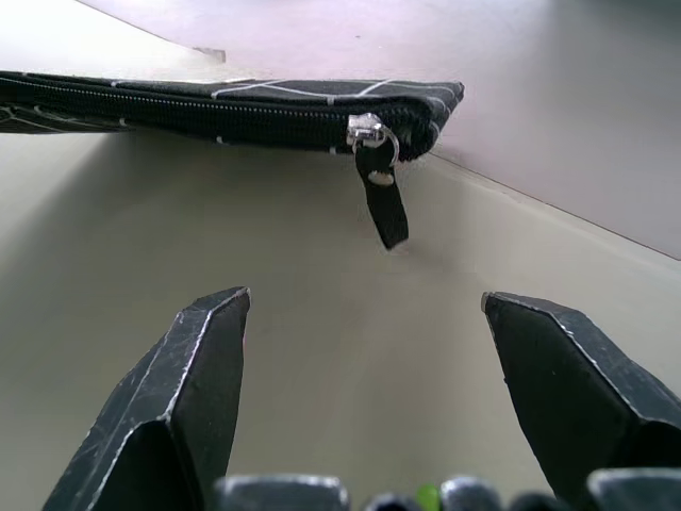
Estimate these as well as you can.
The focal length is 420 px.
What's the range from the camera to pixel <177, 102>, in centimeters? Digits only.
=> 12.2
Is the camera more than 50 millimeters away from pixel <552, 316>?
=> yes
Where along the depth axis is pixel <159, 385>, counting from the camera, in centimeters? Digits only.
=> 6.1
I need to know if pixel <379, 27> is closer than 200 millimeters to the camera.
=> no
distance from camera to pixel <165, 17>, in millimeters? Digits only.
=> 335
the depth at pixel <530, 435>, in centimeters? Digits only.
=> 7.9
